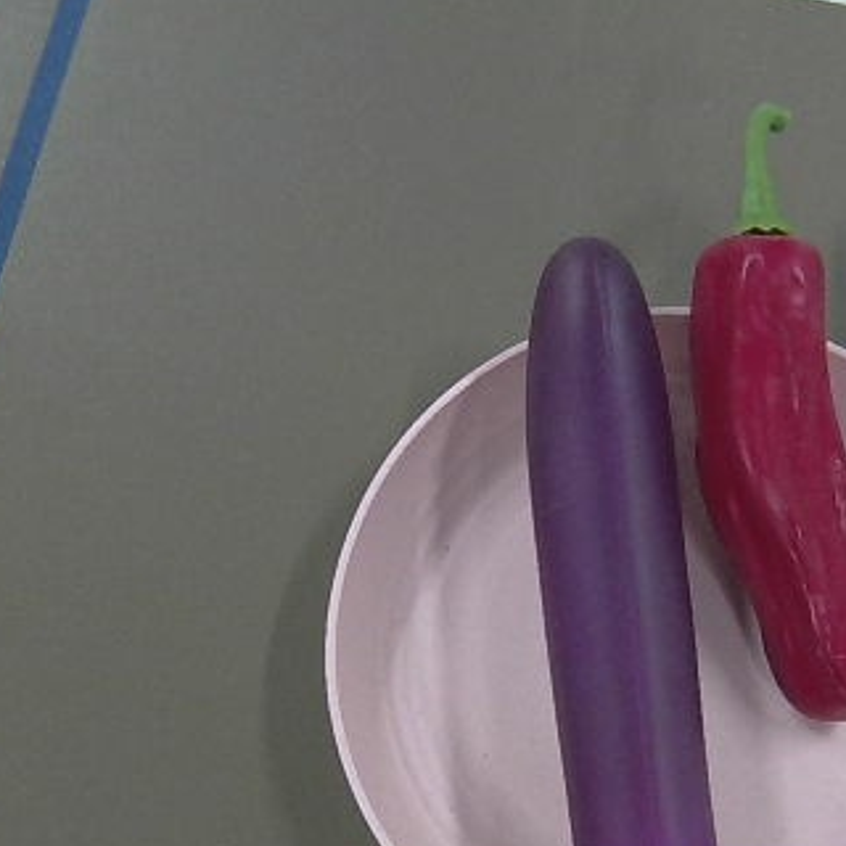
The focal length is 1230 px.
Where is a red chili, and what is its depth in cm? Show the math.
Pixel: (781, 493)
Opposite edges: (739, 225), (814, 716)
Apparent size = √((814 − 739)² + (716 − 225)²) = 497 px
Real size ≈ 13.9 cm
Depth = focal length × real size / apparent size = 1230 × 13.9 / 497 = 34.4 cm
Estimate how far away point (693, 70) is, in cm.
41.1
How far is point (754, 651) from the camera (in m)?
0.370
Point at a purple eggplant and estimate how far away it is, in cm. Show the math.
Pixel: (598, 413)
Opposite edges: (563, 736), (702, 720)
Apparent size = √((702 − 563)² + (736 − 720)²) = 140 px
Real size ≈ 3.7 cm
Depth = focal length × real size / apparent size = 1230 × 3.7 / 140 = 32.5 cm
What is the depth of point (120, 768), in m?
0.376
